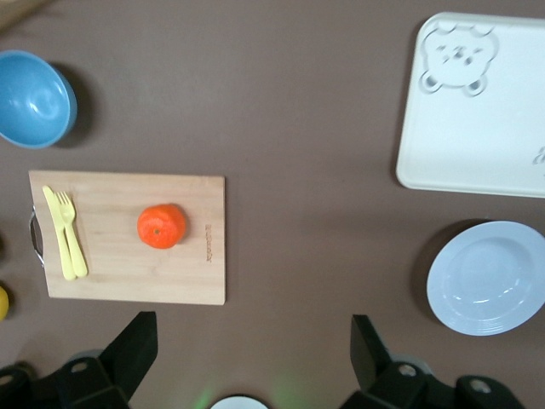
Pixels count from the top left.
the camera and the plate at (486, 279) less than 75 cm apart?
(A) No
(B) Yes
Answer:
B
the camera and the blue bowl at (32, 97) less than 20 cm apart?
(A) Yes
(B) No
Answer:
B
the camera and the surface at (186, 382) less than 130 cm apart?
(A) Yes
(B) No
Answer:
A
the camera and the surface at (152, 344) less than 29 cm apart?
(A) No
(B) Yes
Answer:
B
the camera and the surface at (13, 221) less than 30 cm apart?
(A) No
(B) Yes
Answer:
A
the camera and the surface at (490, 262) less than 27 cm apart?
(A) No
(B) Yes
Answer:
A
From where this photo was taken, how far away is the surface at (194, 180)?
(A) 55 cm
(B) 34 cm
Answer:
A
